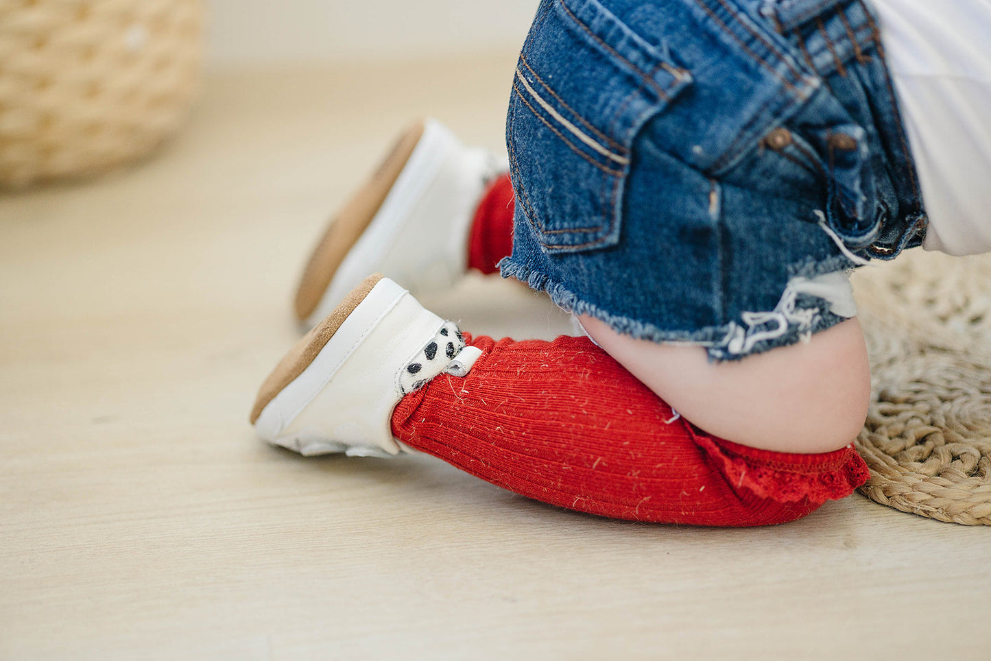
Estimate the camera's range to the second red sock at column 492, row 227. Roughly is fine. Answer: ~26 inches
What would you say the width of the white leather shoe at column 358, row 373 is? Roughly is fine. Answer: ~3 inches
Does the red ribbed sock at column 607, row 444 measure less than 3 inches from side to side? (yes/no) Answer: Yes
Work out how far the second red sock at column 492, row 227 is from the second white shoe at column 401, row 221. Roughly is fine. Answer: ~2 inches
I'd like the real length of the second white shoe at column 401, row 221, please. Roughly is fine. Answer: ~5 inches
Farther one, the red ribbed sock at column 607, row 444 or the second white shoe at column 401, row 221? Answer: The second white shoe
